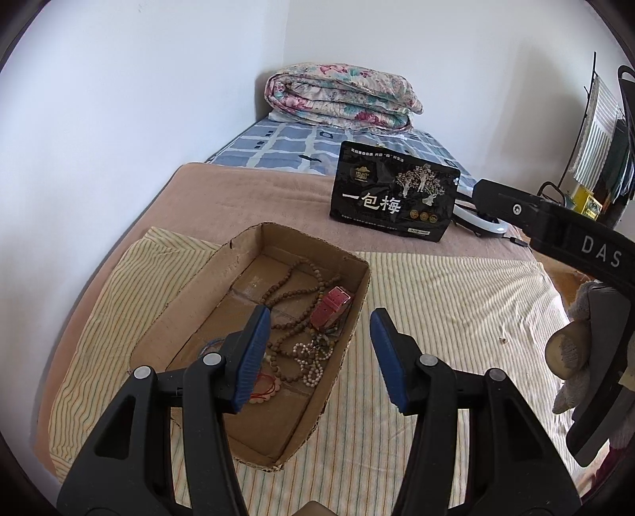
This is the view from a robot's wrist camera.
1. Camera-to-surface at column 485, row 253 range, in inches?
approx. 17.9 inches
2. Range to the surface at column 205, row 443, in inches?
approx. 1.5 inches
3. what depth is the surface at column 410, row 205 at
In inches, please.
approx. 17.0 inches
